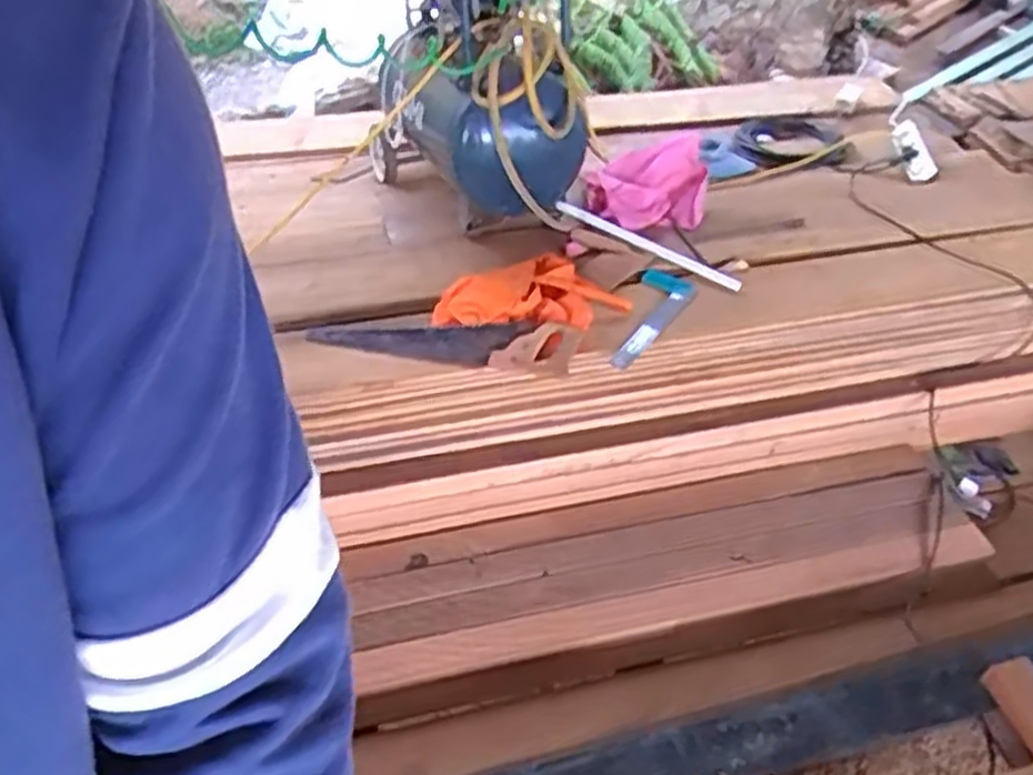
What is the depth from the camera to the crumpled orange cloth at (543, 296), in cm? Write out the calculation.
Edge pixels: (435, 305), (631, 310)
True span across the view ≈ 37.4 cm
Apparent span = √((631 - 435)² + (310 - 305)²) = 196 px
Focal length ≈ 850 px
Distance = focal length × true span / apparent span = 850 × 37.4 / 196 = 162.2 cm
